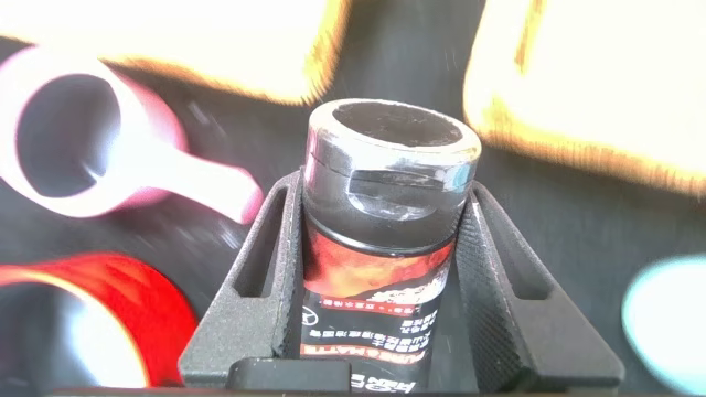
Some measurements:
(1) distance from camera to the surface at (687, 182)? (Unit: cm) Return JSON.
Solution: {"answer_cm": 21.7}
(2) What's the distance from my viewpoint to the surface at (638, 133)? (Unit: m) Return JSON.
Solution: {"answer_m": 0.158}
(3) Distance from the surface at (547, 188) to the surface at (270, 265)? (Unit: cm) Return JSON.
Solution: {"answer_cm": 20.0}
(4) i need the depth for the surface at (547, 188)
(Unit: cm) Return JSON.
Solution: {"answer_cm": 22.8}
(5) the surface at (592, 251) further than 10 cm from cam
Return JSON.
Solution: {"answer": true}
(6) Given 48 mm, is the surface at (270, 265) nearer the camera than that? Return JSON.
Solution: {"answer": false}
